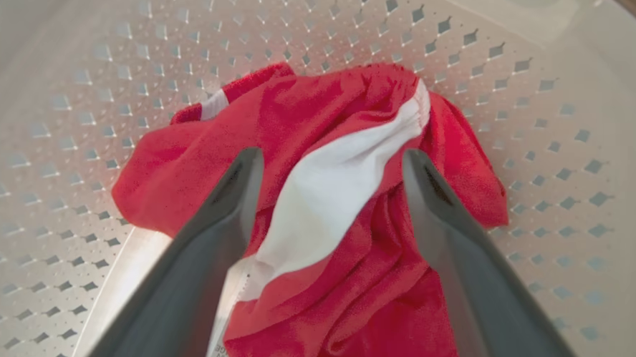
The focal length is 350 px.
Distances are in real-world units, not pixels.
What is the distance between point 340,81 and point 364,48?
0.126 ft

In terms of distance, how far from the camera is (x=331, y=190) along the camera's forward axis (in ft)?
0.454

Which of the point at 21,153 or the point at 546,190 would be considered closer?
the point at 21,153

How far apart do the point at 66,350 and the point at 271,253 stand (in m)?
0.120

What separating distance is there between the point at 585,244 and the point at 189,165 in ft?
0.548

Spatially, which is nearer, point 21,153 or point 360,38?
point 21,153

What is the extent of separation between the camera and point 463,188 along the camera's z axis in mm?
175

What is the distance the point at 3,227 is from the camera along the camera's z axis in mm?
126

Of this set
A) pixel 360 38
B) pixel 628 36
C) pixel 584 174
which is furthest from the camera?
pixel 360 38

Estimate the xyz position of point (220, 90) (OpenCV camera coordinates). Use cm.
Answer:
(-5.7, -5.2, 20.4)

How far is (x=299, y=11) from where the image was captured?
0.165 m

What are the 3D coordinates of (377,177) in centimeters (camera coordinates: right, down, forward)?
(2.5, -0.1, 14.6)

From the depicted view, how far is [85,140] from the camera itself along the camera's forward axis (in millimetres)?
145

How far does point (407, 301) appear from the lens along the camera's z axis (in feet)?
0.598

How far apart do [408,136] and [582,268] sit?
8.8 centimetres

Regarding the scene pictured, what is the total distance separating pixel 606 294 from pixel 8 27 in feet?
0.721

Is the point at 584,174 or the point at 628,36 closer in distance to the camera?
the point at 628,36

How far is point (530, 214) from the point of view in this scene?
17.6 centimetres

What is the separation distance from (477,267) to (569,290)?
0.353 feet

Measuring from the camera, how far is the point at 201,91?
0.641 feet

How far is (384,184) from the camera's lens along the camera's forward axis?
15.2cm

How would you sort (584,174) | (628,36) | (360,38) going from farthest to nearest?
1. (360,38)
2. (584,174)
3. (628,36)

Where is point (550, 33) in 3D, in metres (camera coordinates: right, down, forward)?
(0.089, -0.055, 0.127)
